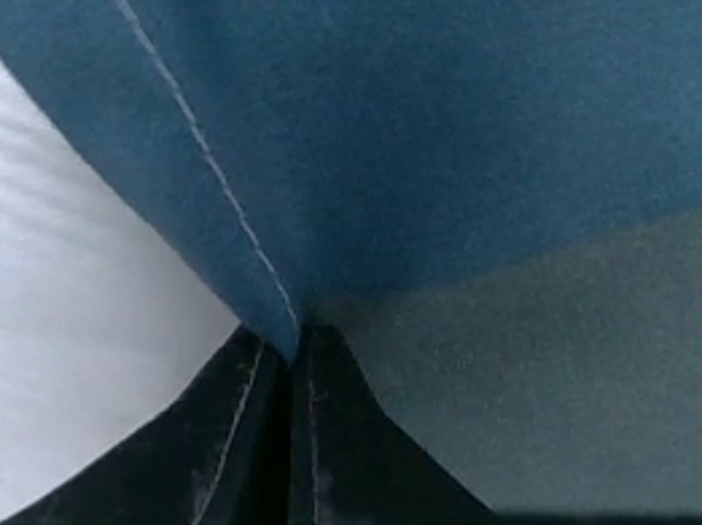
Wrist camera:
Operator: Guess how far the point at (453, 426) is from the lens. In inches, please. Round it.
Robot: ~6 inches
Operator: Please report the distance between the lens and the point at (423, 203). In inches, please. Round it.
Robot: ~6 inches
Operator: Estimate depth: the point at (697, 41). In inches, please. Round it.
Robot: ~5 inches
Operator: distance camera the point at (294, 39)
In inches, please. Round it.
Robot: ~5 inches
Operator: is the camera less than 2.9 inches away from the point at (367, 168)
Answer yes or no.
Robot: no
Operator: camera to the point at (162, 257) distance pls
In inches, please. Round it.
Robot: ~6 inches
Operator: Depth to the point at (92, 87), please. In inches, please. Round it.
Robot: ~5 inches
